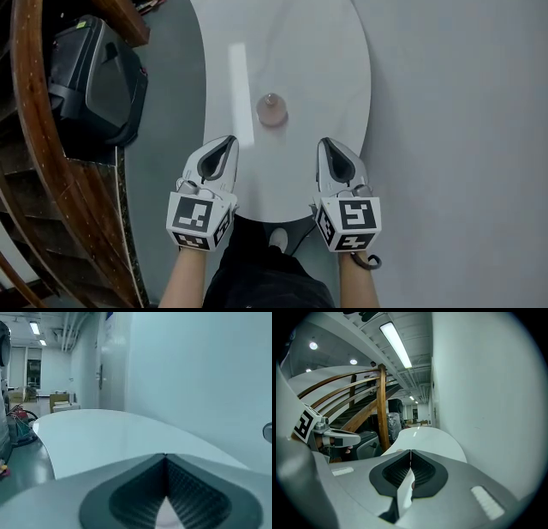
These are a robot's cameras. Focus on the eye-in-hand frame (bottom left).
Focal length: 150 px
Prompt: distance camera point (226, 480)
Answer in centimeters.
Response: Looking through the camera, point (226, 480) is about 7.1 centimeters away.

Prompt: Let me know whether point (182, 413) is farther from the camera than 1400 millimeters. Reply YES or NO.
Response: NO.

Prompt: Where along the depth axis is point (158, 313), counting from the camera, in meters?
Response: Point (158, 313) lies at roughly 0.712 meters from the camera.

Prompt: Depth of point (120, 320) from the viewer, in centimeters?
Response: The distance from the camera to point (120, 320) is 119.4 centimeters.

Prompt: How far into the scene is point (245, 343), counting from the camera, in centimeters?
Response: In this image, the depth of point (245, 343) is roughly 35.5 centimeters.

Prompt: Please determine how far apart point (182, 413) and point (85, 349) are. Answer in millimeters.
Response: As the crow flies, point (182, 413) to point (85, 349) is 2722 millimeters.

